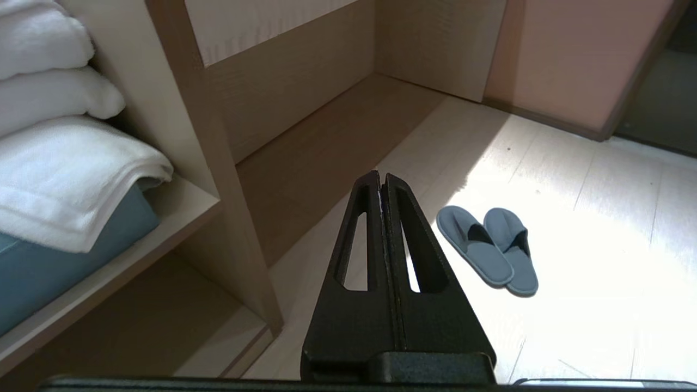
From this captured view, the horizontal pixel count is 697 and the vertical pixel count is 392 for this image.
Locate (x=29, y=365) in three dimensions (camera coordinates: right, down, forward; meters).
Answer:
(-0.601, 0.312, 0.654)

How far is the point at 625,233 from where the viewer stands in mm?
968

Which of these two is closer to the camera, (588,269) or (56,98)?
(56,98)

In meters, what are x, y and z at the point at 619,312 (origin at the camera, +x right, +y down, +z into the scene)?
(0.622, 0.261, 0.806)

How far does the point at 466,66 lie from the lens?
1.377 m

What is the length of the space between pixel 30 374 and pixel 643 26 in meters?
1.713

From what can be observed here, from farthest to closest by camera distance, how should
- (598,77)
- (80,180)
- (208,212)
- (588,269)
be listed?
(598,77)
(588,269)
(208,212)
(80,180)

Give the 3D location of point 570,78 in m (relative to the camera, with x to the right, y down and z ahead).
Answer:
(0.762, -0.419, 1.208)

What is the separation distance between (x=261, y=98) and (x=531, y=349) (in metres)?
1.028

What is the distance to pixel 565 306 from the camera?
32.28 inches

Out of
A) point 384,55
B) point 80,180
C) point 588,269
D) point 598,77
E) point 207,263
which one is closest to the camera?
point 80,180

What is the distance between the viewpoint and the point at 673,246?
36.70 inches

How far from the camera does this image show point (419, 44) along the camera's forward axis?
1.436 m

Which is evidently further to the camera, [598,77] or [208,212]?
[598,77]

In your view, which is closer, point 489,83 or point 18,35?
point 18,35

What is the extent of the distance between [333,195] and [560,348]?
69.3 centimetres

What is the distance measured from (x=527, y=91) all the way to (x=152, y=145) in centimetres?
129.2

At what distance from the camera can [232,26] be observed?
0.397m

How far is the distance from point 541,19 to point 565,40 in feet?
0.345

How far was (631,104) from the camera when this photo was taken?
3.846 feet

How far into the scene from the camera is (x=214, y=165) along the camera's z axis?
447 mm

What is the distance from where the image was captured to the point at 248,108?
1.131 metres

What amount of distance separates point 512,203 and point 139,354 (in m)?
1.015
